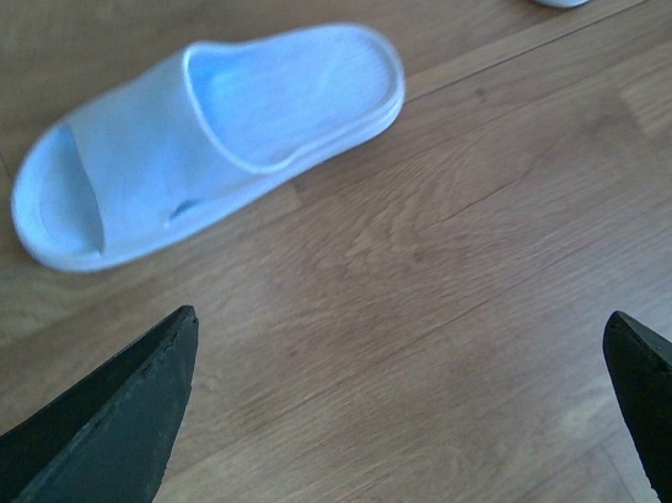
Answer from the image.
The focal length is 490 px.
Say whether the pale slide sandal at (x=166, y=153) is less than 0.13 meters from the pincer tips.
No
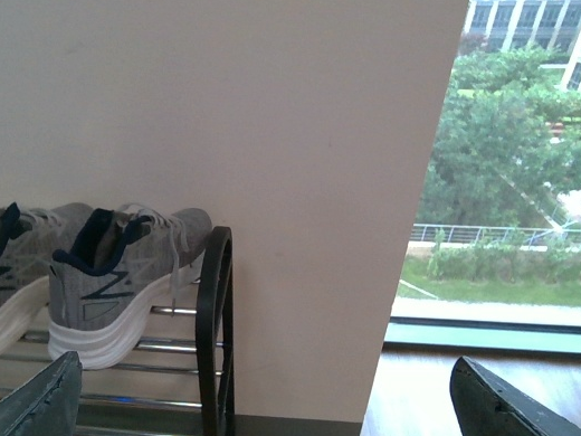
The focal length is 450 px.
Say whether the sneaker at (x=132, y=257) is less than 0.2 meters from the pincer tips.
No
